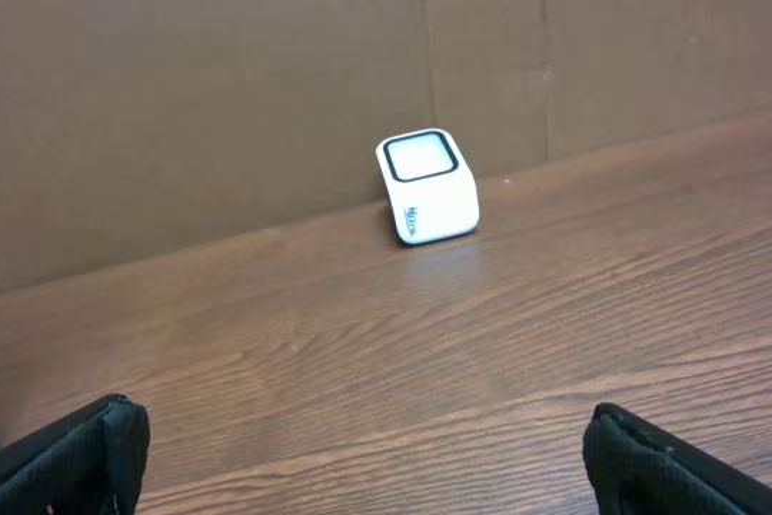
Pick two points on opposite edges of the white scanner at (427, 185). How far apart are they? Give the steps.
Real size ≈ 8.9 cm
Opposite edges: (388, 195), (472, 175)
Size in the image = sqrt((472 - 388)^2 + (195 - 175)^2) = 86 px
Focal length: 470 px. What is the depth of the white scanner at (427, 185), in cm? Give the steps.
Distance from the camera = focal length * real size / size in the image = 470 * 8.9 / 86 = 48.6 cm
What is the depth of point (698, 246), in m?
0.40
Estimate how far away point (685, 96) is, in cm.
61.7
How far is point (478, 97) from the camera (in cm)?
58.9
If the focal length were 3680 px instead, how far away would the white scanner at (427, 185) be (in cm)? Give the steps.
Distance from the camera = focal length * real size / size in the image = 3680 * 8.9 / 86 = 380.8 cm
